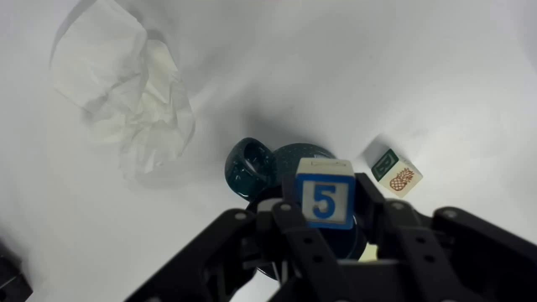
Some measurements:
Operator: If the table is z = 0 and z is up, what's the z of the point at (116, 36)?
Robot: 0.019 metres
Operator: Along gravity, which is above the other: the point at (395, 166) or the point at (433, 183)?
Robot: the point at (395, 166)
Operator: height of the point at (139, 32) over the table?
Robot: 0.020 metres
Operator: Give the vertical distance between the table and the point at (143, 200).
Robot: 0.000 metres
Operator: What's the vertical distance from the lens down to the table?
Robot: 0.295 metres
